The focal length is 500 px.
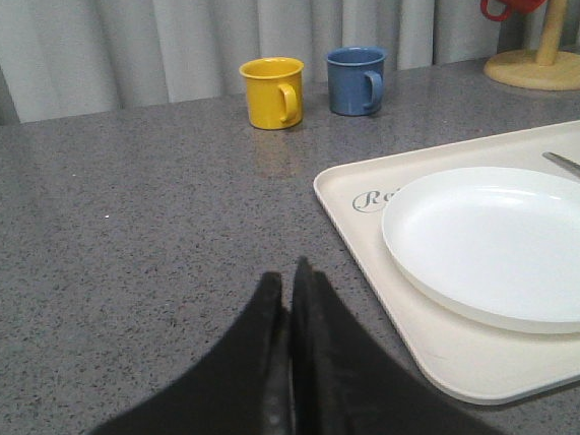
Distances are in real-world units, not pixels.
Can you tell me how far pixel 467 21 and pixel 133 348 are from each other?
676mm

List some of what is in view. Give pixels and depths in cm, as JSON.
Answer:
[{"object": "plate", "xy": [509, 242], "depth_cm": 37.8}, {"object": "tray", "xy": [458, 354], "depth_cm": 29.7}]

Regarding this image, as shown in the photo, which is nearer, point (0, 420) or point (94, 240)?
point (0, 420)

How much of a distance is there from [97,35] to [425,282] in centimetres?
54.3

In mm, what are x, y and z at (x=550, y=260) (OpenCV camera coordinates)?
(185, 30, 356)

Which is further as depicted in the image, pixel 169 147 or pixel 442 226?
pixel 169 147

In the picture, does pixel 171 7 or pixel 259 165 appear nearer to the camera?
pixel 259 165

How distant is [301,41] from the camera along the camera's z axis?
70.7 cm

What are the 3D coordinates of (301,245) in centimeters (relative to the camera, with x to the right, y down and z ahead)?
(0.9, 2.2, 39.9)

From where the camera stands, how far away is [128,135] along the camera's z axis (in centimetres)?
61.6

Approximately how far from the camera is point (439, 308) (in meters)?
0.329

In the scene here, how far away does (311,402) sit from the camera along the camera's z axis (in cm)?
8.5

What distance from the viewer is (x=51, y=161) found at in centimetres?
56.7

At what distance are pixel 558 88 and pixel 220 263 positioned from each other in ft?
1.680

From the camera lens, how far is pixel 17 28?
616 millimetres

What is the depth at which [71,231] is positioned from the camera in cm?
44.0

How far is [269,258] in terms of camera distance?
0.387 metres
